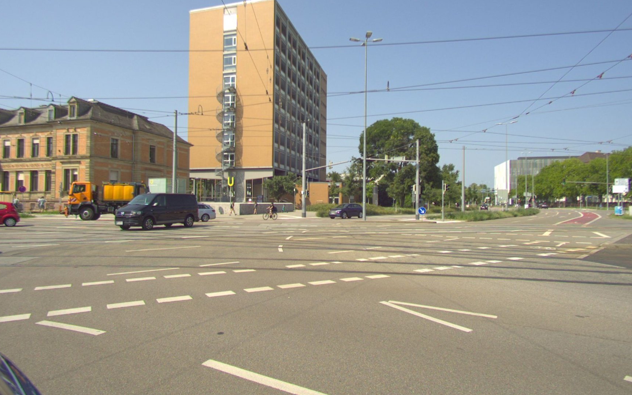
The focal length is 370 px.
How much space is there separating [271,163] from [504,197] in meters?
37.5

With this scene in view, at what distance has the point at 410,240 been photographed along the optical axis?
15.7 m

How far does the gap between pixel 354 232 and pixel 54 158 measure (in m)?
42.1

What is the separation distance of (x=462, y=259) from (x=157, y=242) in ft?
34.9

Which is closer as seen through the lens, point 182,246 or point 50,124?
point 182,246

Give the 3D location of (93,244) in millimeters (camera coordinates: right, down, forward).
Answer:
(-7893, 1642, 12677)

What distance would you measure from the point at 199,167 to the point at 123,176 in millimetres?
22890

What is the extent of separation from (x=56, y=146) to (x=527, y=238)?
49.8m

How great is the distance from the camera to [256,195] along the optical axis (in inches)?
2809

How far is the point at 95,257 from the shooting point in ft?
32.7

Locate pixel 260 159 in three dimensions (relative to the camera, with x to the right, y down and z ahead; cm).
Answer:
(-1017, -676, 6654)

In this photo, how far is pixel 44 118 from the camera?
47164 mm

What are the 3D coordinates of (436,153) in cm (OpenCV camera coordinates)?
(2480, -877, 7628)

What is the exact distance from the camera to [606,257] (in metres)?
11.5

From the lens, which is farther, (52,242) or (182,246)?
(52,242)

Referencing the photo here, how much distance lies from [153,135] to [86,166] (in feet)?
35.9

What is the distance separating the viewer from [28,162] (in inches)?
1800

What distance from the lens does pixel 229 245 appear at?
12782 mm

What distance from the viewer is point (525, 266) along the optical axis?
9.52m

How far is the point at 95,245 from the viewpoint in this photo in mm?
12725

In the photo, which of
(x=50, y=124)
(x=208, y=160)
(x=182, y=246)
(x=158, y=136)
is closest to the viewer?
(x=182, y=246)

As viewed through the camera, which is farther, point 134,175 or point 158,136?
point 158,136

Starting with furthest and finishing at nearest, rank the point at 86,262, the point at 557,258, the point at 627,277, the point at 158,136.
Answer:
1. the point at 158,136
2. the point at 557,258
3. the point at 86,262
4. the point at 627,277
